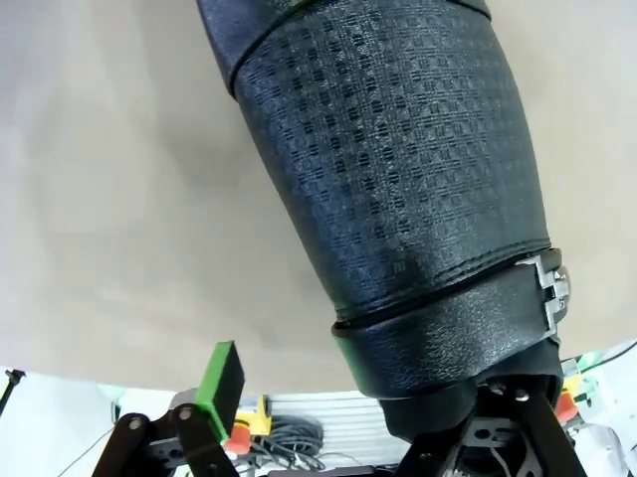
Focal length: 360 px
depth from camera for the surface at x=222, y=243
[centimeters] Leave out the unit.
17
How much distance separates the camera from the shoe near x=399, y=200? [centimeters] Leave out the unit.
8
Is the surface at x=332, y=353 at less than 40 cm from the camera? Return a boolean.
True
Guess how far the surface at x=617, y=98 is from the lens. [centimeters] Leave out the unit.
12
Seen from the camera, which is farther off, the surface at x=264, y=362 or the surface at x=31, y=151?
surface at x=264, y=362
